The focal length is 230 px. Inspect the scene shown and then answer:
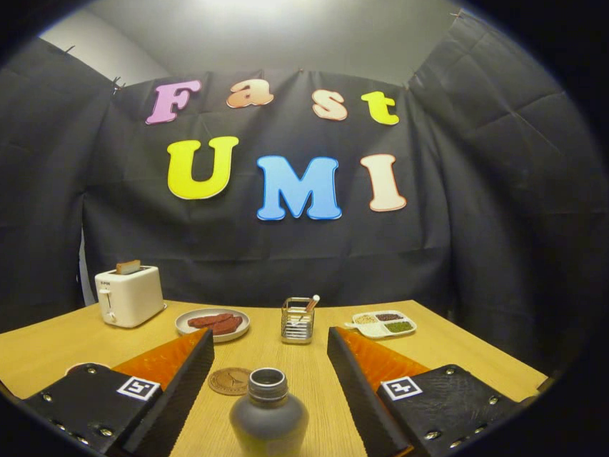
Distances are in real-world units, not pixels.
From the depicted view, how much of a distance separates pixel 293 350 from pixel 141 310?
1.406 ft

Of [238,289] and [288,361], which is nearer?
[288,361]

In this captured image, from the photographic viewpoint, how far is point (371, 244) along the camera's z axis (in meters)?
0.806

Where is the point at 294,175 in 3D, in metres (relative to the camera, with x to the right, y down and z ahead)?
(-0.033, -0.224, 0.839)

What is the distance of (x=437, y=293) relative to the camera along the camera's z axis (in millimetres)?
728

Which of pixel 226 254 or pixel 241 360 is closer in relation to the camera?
pixel 241 360

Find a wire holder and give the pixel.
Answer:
(298, 320)

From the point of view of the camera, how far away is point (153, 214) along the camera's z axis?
31.82 inches

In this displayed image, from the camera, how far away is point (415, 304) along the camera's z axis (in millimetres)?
615

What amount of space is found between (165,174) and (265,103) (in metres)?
0.557

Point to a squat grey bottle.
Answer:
[268, 420]

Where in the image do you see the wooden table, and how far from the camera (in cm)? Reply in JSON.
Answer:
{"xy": [455, 348], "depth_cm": 33.3}

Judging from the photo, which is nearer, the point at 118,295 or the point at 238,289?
the point at 118,295

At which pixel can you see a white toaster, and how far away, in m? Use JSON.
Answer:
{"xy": [129, 295], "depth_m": 0.454}

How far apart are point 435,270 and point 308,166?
63.4 centimetres

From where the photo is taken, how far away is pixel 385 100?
0.892m

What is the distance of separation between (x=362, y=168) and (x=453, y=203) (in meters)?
0.374

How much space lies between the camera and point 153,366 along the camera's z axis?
0.243ft

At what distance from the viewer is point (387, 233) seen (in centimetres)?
80.0

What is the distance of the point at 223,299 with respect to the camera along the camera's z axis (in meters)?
0.798

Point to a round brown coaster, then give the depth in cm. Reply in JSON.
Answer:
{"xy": [230, 380], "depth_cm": 28.2}

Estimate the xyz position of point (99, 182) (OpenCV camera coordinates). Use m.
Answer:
(-0.994, -0.285, 0.804)
